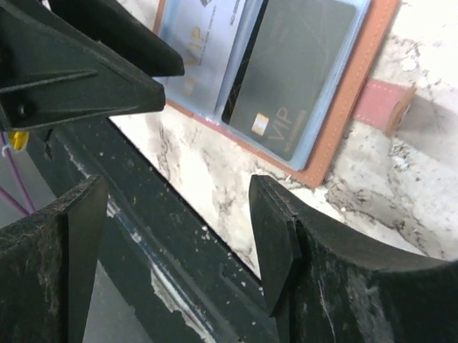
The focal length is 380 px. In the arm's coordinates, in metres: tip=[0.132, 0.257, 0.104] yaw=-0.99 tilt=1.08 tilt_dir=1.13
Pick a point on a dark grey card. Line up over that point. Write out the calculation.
Dark grey card: pixel (306, 21)
Where the gripper would land: (287, 165)
Gap right in the picture ≈ 0.013 m
Gap up in the picture ≈ 0.076 m
Picture right, in the arm's axes = (cos(yaw), sin(yaw)) = (cos(-0.99), sin(-0.99)) = (0.549, -0.836)
Picture up, in the arm's axes = (-sin(yaw), cos(yaw)) = (0.836, 0.549)
Move = gap right × picture right + gap up × picture up = 0.013 × (0.549, -0.836) + 0.076 × (0.836, 0.549) = (0.071, 0.031) m
Goal = tip + move = (0.132, 0.257) + (0.071, 0.031) = (0.203, 0.288) m
Distance to move = √(0.071² + 0.031²) = 0.077 m
Lined up before the move (within 0.02 m)? 0.077 ≥ 0.02, so no
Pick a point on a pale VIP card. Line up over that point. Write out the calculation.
Pale VIP card: pixel (205, 21)
Where the gripper would land: (287, 165)
Gap right in the picture ≈ -0.056 m
Gap up in the picture ≈ 0.089 m
Picture right, in the arm's axes = (cos(yaw), sin(yaw)) = (cos(-0.99), sin(-0.99)) = (0.549, -0.836)
Picture up, in the arm's axes = (-sin(yaw), cos(yaw)) = (0.836, 0.549)
Move = gap right × picture right + gap up × picture up = -0.056 × (0.549, -0.836) + 0.089 × (0.836, 0.549) = (0.044, 0.096) m
Goal = tip + move = (0.132, 0.257) + (0.044, 0.096) = (0.176, 0.353) m
Distance to move = √(0.044² + 0.096²) = 0.106 m
Lined up before the move (within 0.02 m)? 0.106 ≥ 0.02, so no
